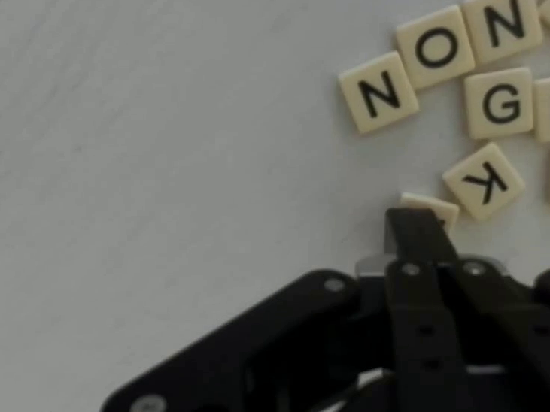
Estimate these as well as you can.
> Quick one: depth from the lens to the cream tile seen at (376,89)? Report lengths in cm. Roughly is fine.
16 centimeters.
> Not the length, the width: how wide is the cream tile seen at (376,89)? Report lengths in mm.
19 millimeters.
